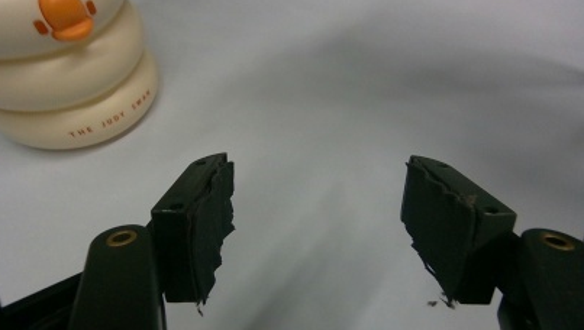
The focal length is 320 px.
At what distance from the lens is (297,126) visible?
0.22 meters

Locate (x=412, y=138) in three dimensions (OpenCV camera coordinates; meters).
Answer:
(0.087, -0.019, 0.228)

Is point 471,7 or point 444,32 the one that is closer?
point 444,32

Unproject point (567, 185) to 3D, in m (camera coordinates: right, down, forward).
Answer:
(0.189, 0.014, 0.216)

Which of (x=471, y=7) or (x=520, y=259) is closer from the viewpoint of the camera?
(x=520, y=259)

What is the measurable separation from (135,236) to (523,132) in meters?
0.28

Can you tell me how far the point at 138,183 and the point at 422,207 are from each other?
16.3 cm

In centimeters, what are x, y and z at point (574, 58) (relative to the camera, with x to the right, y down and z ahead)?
(27.1, -10.2, 30.4)

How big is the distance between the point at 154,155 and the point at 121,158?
0.02 meters

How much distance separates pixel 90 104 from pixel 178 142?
5.4 centimetres

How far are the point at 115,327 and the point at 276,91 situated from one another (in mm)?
211

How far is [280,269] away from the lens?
0.548 feet

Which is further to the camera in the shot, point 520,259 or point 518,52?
point 518,52

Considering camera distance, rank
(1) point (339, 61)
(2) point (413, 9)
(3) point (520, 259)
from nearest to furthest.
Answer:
1. (3) point (520, 259)
2. (1) point (339, 61)
3. (2) point (413, 9)

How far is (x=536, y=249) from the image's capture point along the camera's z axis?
6.4cm

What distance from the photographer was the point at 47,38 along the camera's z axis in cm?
13.7

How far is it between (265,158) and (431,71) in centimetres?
17.1

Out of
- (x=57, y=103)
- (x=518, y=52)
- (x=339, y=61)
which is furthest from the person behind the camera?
(x=518, y=52)

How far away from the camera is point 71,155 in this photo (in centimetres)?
19.5

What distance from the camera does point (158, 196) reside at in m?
0.18

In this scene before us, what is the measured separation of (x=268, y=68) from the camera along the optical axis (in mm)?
256

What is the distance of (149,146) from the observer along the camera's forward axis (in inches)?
8.01

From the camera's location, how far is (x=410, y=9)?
328 mm
